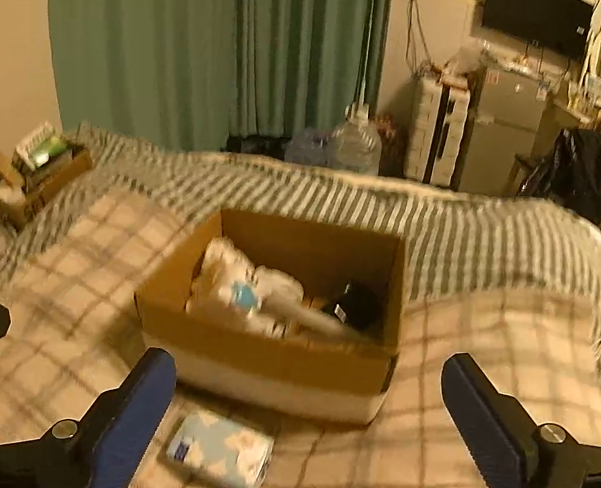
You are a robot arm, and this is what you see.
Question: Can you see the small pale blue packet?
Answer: Yes.

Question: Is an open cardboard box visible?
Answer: Yes.

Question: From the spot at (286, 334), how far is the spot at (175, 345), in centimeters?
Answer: 12.1 centimeters.

